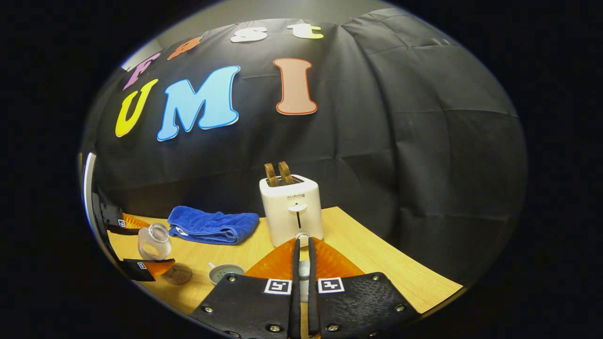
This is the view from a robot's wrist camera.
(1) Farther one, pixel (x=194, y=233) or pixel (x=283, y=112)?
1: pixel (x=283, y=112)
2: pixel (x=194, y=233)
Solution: 1
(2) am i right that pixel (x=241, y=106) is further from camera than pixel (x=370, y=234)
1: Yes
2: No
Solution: 1
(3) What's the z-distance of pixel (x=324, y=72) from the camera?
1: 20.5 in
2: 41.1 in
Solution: 1
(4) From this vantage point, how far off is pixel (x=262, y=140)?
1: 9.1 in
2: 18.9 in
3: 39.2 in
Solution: 2
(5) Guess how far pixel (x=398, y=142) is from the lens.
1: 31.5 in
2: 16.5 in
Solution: 2
